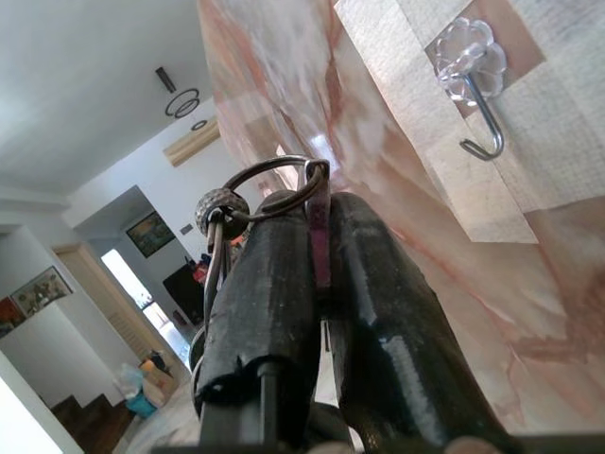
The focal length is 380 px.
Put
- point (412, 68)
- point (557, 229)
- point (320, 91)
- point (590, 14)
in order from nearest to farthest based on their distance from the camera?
point (590, 14)
point (557, 229)
point (412, 68)
point (320, 91)

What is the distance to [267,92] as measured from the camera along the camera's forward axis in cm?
31.6

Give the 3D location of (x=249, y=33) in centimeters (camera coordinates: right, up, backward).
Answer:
(-3.8, 13.9, -27.8)

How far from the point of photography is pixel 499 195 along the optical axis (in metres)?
0.12

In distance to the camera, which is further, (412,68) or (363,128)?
(363,128)

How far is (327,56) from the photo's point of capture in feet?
0.59

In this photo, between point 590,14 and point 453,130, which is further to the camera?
point 453,130

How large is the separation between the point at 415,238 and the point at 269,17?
0.504 ft

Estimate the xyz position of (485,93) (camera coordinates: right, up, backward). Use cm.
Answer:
(4.9, 3.5, -10.1)

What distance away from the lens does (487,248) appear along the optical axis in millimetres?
141

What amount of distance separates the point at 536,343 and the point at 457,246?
0.153ft

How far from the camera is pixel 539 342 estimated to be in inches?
5.61

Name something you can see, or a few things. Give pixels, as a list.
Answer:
- metal ring (275, 189)
- clear hook (477, 105)

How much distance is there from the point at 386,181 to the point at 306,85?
79mm

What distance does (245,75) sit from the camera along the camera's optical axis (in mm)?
361

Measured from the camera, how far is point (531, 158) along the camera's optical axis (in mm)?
98

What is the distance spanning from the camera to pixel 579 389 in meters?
0.14

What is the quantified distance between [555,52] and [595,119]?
1.6 centimetres
